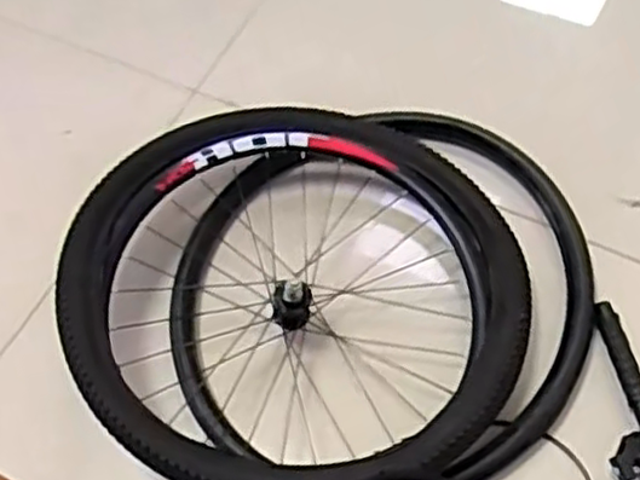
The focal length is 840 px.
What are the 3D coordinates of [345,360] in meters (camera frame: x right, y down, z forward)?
(0.030, 0.143, 0.993)

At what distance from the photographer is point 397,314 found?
3.381 feet

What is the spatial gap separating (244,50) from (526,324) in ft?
2.21

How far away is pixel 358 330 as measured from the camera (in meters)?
1.04

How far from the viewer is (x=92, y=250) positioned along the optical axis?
97.3cm

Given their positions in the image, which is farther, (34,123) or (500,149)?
(34,123)

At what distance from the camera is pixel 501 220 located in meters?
1.06

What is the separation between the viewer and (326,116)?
3.696 ft

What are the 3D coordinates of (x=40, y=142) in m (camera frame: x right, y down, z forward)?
(-0.432, -0.151, 1.302)

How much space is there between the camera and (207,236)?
1060 millimetres

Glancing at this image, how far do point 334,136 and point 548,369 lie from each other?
1.294 feet

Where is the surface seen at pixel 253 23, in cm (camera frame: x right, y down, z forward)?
(-10.5, -34.1, 133.4)

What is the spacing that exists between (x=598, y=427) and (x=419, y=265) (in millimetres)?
279

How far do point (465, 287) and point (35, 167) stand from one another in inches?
28.42

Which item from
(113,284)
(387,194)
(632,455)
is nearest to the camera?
(632,455)

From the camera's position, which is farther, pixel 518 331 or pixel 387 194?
pixel 387 194

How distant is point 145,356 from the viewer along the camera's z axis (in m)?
0.96

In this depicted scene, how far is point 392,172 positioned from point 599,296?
0.965ft

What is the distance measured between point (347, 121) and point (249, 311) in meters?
0.30

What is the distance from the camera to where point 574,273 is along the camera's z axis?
1.00m

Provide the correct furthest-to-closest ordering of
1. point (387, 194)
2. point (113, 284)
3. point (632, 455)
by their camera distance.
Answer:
point (387, 194), point (113, 284), point (632, 455)

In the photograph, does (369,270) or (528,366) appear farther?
(369,270)

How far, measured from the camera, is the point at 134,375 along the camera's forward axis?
3.079 ft
